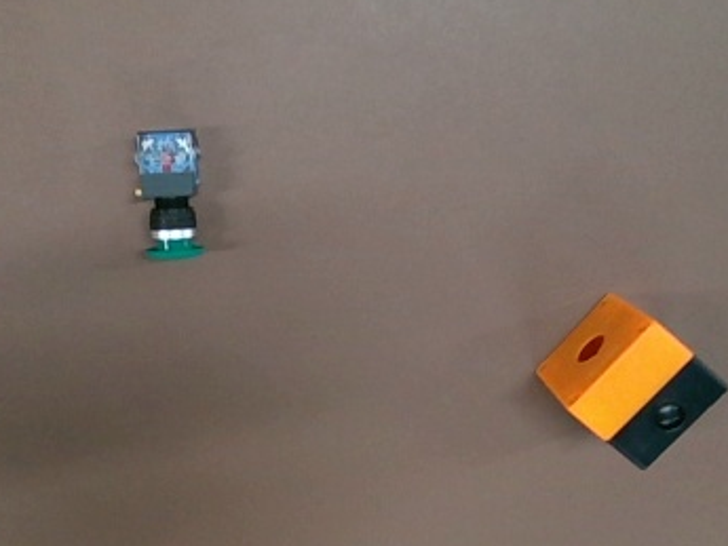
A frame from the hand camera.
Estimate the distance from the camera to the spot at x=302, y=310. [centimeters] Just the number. 54.8
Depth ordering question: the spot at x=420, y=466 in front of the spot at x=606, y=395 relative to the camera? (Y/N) N
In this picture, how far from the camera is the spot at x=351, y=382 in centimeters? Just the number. 56.1
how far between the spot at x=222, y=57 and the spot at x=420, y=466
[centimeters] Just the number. 30.6
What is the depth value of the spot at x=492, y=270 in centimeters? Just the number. 55.1
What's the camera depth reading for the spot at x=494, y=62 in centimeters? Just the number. 52.2
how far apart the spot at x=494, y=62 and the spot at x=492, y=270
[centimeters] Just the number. 13.0
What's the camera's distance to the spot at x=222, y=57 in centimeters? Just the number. 51.0
